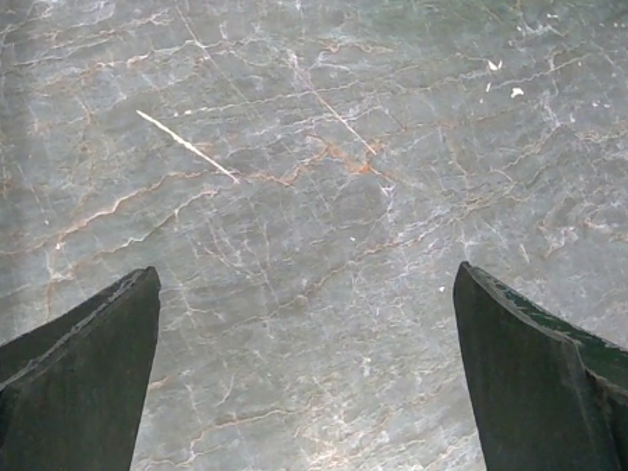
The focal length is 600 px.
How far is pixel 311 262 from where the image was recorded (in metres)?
0.348

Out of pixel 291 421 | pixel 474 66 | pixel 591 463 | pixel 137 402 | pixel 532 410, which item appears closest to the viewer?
pixel 591 463

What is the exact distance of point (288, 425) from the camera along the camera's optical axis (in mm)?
325

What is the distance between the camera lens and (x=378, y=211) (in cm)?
36.6

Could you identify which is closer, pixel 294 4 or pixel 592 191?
pixel 294 4

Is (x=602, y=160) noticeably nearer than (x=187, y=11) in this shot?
No

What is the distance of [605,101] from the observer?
0.433 m

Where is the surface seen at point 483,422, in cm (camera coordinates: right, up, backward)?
(3.6, -3.9, -12.7)

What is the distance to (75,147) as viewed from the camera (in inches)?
12.84

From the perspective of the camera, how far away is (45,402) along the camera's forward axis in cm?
8.5

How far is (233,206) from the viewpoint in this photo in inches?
13.48

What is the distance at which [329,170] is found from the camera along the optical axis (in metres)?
0.363

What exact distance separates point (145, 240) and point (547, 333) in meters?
0.261

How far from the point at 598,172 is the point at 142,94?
1.017 feet

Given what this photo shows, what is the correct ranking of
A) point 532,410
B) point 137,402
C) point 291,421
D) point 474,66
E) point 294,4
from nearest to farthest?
point 532,410, point 137,402, point 291,421, point 294,4, point 474,66

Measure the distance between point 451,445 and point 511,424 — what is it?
10.05 inches

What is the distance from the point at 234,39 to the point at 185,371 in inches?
7.82

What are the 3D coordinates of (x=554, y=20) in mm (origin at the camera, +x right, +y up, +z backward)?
(180, 161, -438)

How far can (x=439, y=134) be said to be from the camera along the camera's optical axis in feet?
1.279

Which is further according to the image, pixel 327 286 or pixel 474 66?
pixel 474 66

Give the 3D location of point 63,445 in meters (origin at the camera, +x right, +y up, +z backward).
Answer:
(-0.038, -0.031, -0.091)

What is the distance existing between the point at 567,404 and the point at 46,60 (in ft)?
1.086

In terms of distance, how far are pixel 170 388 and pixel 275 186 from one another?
12.5cm
